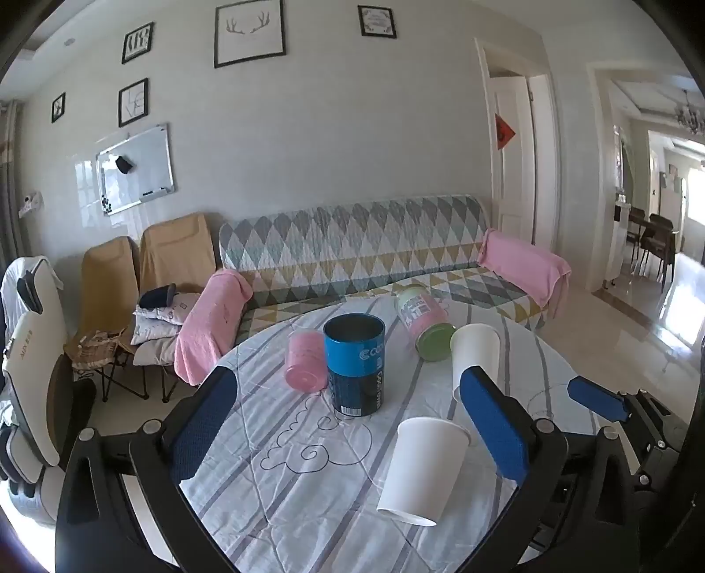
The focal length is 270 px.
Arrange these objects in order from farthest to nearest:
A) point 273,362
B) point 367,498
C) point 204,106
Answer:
point 204,106 > point 273,362 > point 367,498

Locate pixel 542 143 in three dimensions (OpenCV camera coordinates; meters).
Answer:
(1.827, -1.371, 1.762)

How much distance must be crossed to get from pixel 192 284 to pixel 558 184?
9.815ft

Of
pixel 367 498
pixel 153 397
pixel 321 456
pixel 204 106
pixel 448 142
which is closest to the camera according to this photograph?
pixel 367 498

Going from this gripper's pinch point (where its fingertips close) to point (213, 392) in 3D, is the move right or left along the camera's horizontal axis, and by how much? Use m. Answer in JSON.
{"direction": "left", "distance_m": 0.048}

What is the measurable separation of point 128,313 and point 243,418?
152.4 cm

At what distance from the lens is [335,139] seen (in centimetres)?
134.6

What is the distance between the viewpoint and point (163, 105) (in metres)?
1.010

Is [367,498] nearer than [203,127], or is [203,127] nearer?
[367,498]

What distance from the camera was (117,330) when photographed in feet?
3.971

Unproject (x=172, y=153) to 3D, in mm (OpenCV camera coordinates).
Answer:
(-975, -769, 1149)

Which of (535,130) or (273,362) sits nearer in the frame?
(273,362)

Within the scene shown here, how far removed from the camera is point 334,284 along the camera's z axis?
137.8cm

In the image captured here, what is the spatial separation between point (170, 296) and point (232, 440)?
45.41 inches

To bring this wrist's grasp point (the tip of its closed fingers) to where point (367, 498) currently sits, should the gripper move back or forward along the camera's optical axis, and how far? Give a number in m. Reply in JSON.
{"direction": "forward", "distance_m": 0.064}

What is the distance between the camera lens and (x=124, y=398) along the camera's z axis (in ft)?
3.724

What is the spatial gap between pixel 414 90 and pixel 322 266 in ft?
4.068

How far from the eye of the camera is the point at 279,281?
1.326m

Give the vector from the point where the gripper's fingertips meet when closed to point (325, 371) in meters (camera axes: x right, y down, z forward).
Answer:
(-0.025, 0.064, 0.192)

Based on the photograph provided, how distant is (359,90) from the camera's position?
1.253 metres

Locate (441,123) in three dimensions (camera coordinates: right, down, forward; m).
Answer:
(0.603, -1.064, 1.416)

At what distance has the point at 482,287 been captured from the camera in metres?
1.253

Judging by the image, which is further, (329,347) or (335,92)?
(335,92)

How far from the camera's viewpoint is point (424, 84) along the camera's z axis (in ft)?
4.251

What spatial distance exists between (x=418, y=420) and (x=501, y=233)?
1546 mm

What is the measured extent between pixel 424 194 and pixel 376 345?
1528 millimetres

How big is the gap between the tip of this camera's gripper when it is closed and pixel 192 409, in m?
0.077
